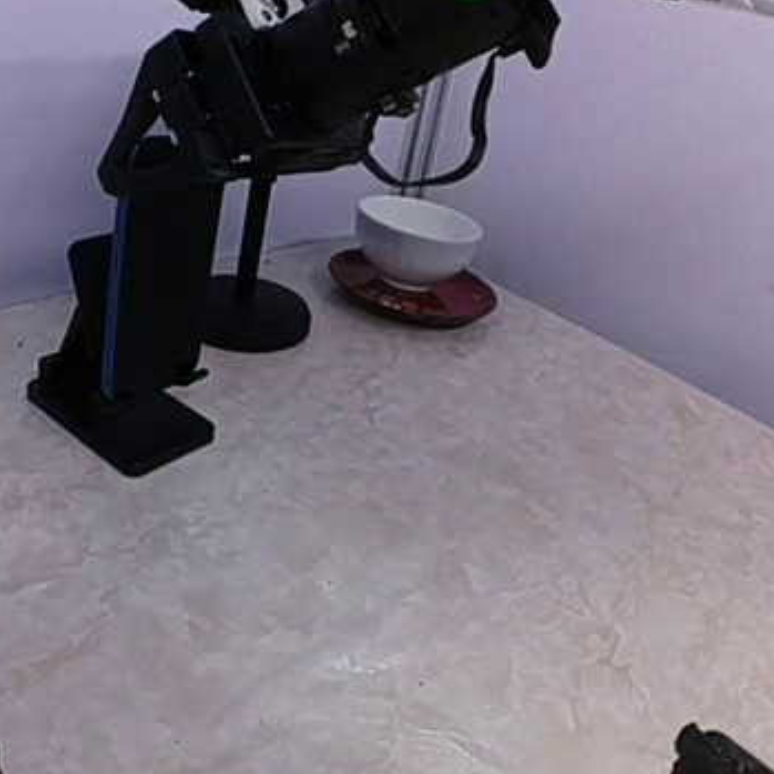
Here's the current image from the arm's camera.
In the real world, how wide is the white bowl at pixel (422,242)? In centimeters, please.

Best guess: 10.6 centimeters.

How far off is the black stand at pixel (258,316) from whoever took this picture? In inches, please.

That's 23.8 inches.

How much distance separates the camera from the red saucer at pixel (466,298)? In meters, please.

0.712 meters from the camera.

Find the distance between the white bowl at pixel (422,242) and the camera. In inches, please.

Close to 26.2 inches.

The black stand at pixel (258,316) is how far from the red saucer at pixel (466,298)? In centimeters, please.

It's about 21.3 centimeters.

